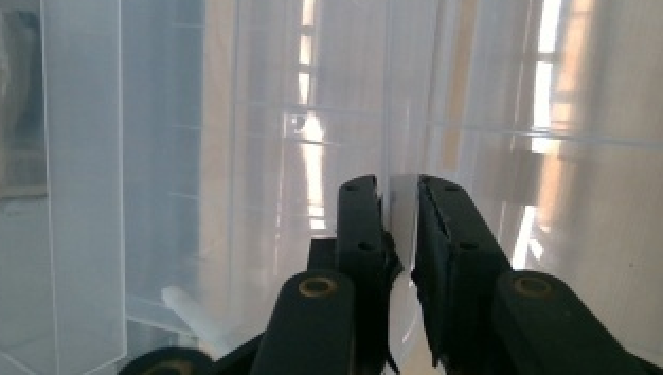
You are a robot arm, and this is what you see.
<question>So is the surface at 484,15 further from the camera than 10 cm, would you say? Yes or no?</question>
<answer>yes</answer>
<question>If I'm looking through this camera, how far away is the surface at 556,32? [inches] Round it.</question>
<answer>approximately 9 in</answer>
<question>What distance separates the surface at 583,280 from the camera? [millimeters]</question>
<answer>approximately 243 mm</answer>
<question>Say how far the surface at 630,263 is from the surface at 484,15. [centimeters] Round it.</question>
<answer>approximately 15 cm</answer>
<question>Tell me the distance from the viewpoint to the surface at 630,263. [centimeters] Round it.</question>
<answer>approximately 23 cm</answer>
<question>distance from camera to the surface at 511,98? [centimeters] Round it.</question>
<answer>approximately 25 cm</answer>
